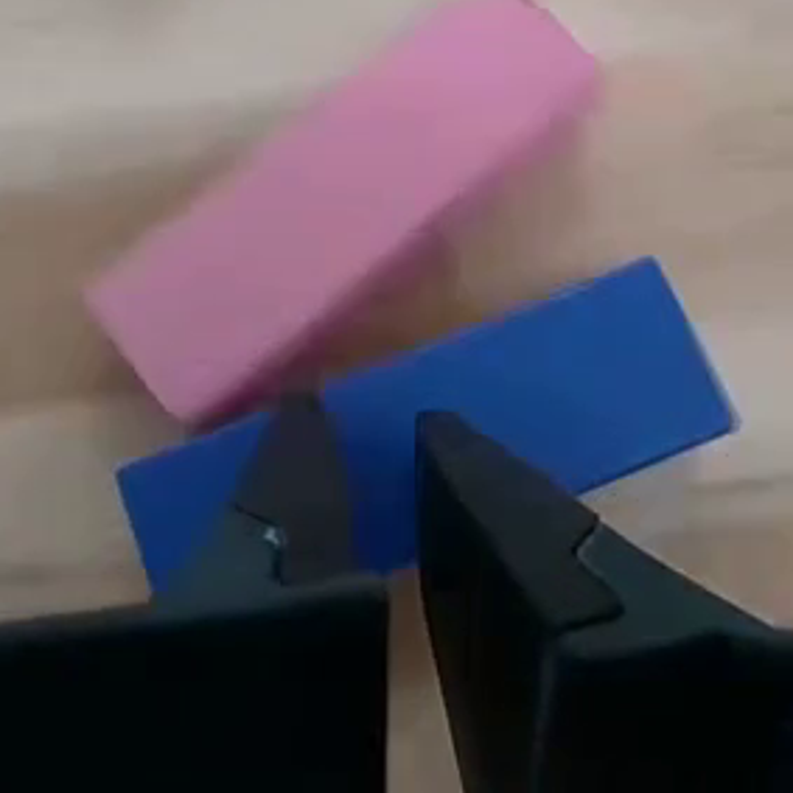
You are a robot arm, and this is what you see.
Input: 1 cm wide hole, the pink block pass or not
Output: No.
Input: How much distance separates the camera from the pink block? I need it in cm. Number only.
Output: 12.1
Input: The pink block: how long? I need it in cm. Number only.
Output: 7.5
